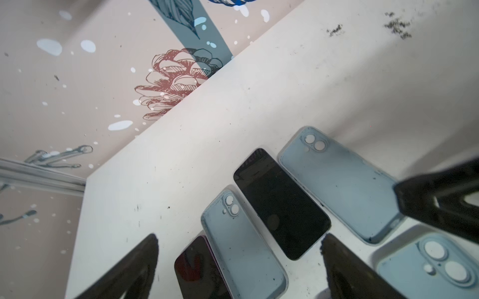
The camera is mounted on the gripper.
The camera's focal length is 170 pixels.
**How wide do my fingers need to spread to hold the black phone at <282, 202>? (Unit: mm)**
Approximately 71mm.

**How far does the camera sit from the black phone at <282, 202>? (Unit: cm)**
The camera is 24.3cm from the black phone at <282, 202>.

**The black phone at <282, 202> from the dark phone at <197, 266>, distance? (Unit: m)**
That's roughly 0.161m.

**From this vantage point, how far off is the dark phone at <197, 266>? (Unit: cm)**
25.9cm.

